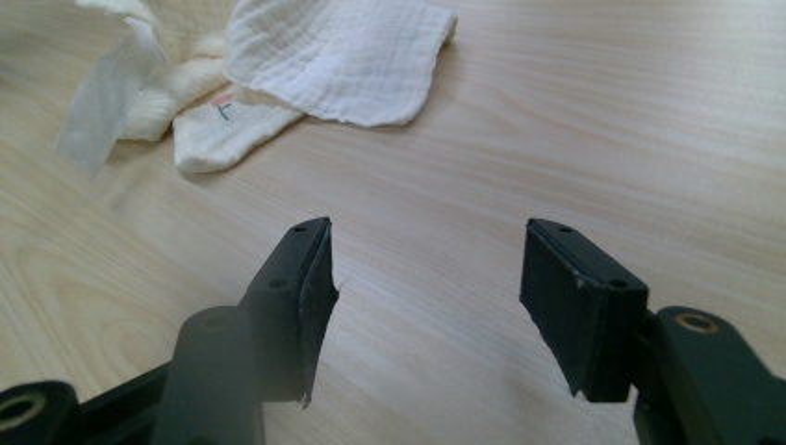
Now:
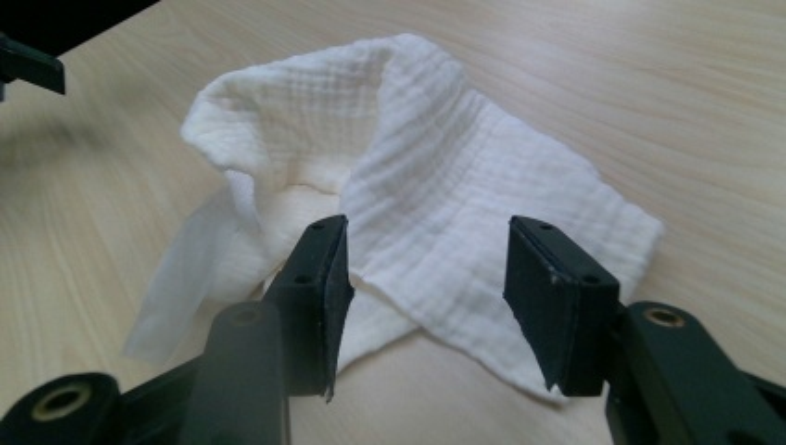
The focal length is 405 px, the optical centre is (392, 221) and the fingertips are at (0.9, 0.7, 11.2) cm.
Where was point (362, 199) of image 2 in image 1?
[241, 31]
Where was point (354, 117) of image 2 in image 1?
out of view
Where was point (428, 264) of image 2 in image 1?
[302, 76]
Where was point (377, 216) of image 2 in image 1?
[256, 44]
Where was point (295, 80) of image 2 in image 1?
out of view
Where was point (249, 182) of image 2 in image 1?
[148, 28]
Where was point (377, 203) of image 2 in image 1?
[254, 34]
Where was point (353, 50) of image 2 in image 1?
out of view
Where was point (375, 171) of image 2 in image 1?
[248, 10]
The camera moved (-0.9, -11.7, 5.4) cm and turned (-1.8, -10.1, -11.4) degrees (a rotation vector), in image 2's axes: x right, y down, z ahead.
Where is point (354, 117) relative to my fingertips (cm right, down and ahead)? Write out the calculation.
Same point in image 1: out of view, so can't triangulate
Estimated depth: about 21.3 cm
Right of the camera = (x - centre x) * depth / focal length = (354 - 392) * 21.3 / 405 = -2.0 cm
Down from the camera = (y - centre y) * depth / focal length = (117 - 221) * 21.3 / 405 = -5.5 cm
Offset = (right, down, depth) - fingertips = (-2.0, -5.5, 21.3) - (0.9, 0.7, 11.2) = (-2.9, -6.2, 10.1) cm
If I closed now, would that point be between the fingertips? no
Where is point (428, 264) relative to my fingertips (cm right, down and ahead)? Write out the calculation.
Same point in image 1: (302, 76)
Lens distortion: small
Corrected for the turn = (302, 76) rotated by (1.8, 10.1, 11.4) degrees = (405, 56)
Shift in y = 56 - 264 = -208 px
Pixels from centre = 56 - 221 = -165 px
Depth = (focal length * move down - pixels from centre * move ahead) / shift = (405 * (-11.7) - (-165) * 5.4) / (-208) = (-4738.5 - (-891)) / (-208) = -3847.5 / (-208) = 18.5 cm
Right of the camera = (x - centre x) * depth / focal length = (428 - 392) * 18.5 / 405 = 1.6 cm
Down from the camera = (y - centre y) * depth / focal length = (264 - 221) * 18.5 / 405 = 2.0 cm
Offset = (right, down, depth) - fingertips = (1.6, 2.0, 18.5) - (0.9, 0.7, 11.2) = (0.7, 1.3, 7.3) cm
If I closed now, would that point be between the fingertips? no
